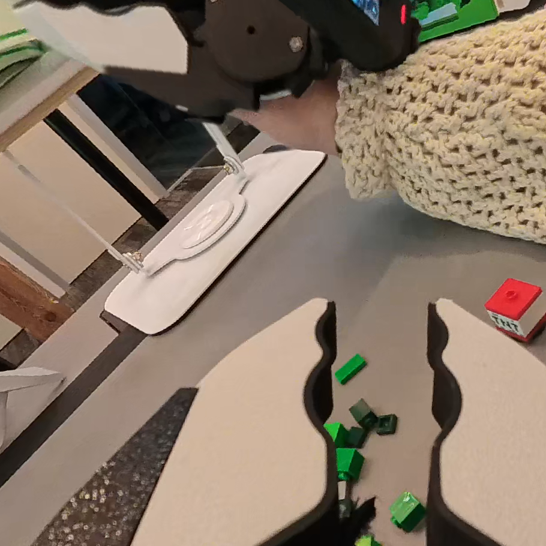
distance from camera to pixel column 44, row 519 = 31 cm
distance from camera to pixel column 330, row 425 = 20 cm
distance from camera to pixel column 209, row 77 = 25 cm
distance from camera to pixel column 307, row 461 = 8 cm
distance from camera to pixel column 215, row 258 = 43 cm
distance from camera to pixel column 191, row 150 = 410 cm
